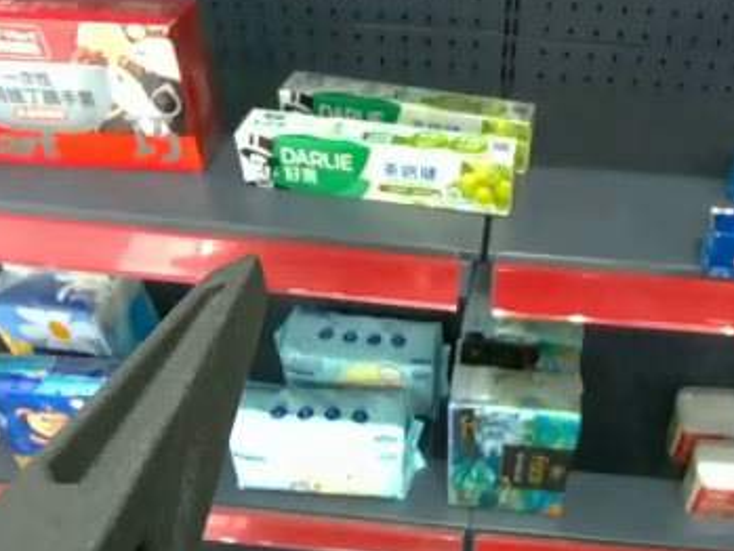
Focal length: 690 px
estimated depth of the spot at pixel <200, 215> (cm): 55.1
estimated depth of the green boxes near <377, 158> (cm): 54.4
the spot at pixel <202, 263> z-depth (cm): 54.6
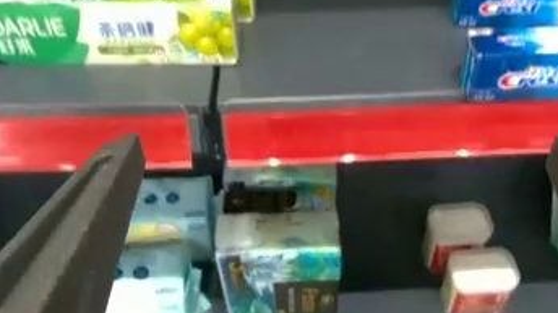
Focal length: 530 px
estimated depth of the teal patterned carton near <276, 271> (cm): 56.8
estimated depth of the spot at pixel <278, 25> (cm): 46.6
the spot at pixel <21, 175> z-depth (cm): 76.1
